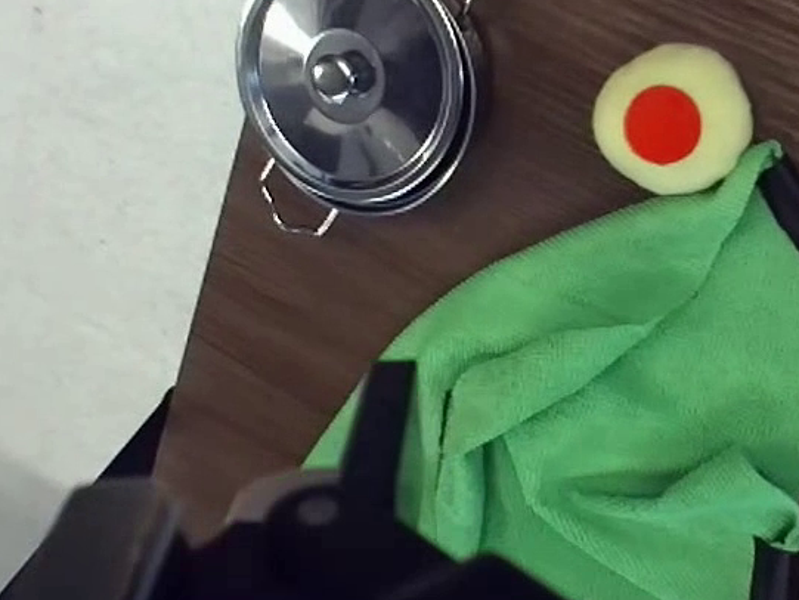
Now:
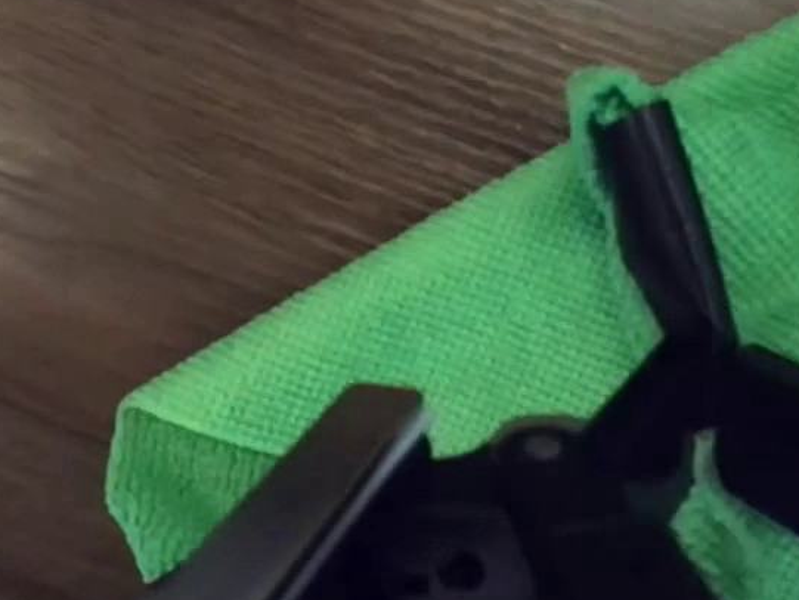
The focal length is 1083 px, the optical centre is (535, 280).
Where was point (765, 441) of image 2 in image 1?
on the gripper
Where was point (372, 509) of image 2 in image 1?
on the gripper
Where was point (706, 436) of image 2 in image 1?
on the gripper
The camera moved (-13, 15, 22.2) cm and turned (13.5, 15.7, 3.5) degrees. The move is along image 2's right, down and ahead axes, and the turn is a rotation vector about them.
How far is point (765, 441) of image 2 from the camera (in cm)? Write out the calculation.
Match in image 1: it moves with the camera, so can't triangulate
Depth by eye ≈ 15.2 cm
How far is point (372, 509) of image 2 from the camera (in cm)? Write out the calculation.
Match in image 1: it moves with the camera, so can't triangulate
Depth by eye ≈ 10.9 cm
